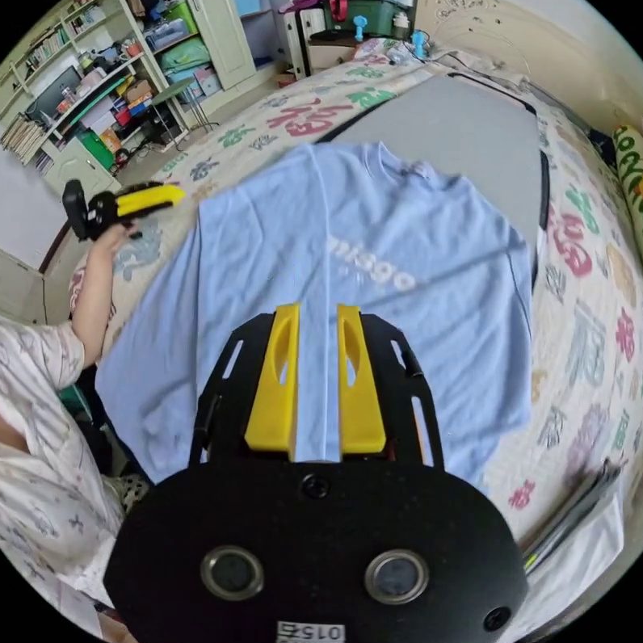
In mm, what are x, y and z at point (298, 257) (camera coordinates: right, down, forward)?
(-35, -99, 344)

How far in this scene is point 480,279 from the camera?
303 millimetres

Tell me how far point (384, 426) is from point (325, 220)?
353mm

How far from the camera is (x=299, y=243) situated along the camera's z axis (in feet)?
1.15

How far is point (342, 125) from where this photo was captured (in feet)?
1.59

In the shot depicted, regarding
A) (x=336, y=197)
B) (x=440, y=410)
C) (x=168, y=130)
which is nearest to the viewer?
(x=440, y=410)

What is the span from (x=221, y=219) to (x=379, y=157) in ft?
1.11

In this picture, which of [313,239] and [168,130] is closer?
[313,239]

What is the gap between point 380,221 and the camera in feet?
1.15

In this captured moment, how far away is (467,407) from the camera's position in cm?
25.9

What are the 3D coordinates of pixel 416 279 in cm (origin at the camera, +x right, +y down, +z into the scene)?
(14.1, -6.2, 31.9)

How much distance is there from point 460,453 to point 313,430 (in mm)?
204

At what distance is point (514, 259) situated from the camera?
0.967 feet

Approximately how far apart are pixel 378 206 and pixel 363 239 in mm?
79

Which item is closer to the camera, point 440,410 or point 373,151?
point 440,410

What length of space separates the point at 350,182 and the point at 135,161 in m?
3.33

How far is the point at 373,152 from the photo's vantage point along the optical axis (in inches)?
15.08

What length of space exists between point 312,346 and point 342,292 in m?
0.09

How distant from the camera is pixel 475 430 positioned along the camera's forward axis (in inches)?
9.86

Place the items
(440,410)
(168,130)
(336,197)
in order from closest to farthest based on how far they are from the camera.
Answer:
(440,410) → (336,197) → (168,130)

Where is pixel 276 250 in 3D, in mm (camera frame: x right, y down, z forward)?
(-71, -114, 350)

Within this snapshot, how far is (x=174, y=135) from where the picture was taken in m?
1.62
